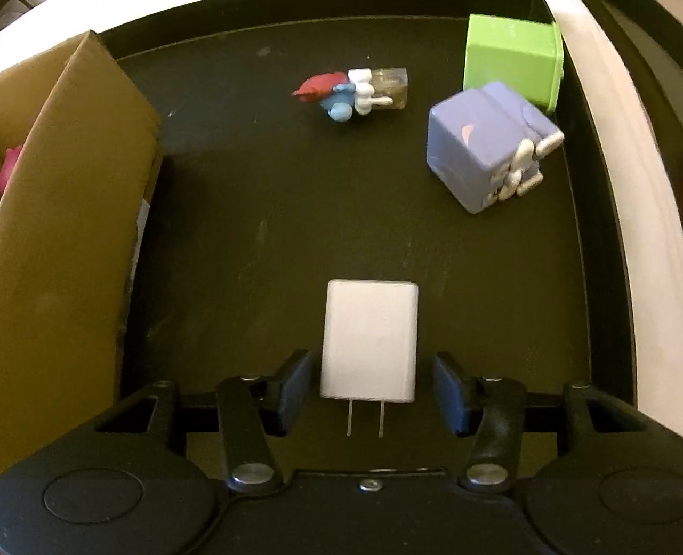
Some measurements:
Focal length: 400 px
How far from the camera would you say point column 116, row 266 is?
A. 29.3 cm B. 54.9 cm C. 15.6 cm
C.
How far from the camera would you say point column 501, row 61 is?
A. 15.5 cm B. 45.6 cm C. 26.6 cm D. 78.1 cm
A.
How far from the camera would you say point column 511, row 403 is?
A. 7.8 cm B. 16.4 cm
A.
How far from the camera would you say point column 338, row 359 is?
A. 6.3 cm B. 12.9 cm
B.
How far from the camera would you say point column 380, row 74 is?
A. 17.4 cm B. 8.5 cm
A.
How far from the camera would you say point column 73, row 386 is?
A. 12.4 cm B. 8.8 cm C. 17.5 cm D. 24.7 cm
A.
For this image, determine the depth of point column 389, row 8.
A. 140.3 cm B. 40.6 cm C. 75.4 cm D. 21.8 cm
D.
